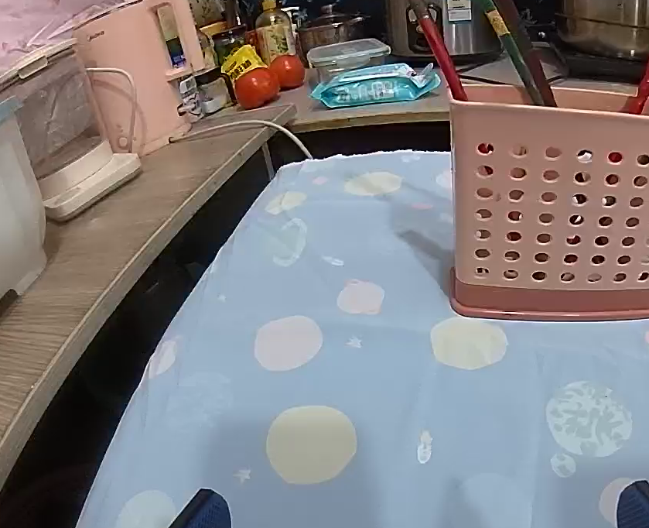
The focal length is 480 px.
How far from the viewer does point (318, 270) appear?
1.274 feet

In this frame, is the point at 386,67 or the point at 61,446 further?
the point at 386,67

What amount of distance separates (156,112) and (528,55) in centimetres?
60.0

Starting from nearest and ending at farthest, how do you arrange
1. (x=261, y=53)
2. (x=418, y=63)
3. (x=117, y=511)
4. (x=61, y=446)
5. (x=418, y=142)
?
(x=117, y=511), (x=61, y=446), (x=418, y=142), (x=418, y=63), (x=261, y=53)

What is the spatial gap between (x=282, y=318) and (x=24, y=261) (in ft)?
0.945

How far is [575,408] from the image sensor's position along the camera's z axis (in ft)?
0.761

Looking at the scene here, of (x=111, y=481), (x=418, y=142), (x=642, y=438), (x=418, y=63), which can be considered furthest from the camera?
(x=418, y=63)

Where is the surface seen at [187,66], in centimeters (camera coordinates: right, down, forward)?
(-21.9, -30.6, 67.0)

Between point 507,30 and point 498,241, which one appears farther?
point 498,241

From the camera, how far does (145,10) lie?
1.999ft

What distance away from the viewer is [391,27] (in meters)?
0.899

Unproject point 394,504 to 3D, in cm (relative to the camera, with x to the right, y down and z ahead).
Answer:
(3.2, 11.9, 21.4)

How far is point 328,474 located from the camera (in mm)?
237

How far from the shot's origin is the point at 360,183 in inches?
20.17

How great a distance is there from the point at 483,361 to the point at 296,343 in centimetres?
12.7

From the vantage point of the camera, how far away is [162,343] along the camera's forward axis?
1.201ft

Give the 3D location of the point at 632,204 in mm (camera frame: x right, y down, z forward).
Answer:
(183, -44, 245)

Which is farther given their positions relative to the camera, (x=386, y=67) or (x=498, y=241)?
(x=386, y=67)

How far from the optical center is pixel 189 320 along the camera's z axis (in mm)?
375

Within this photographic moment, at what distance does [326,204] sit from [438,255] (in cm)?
15.1

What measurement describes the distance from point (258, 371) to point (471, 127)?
20.2cm

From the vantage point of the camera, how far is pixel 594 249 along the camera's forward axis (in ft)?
0.866

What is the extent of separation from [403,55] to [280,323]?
2.481 ft
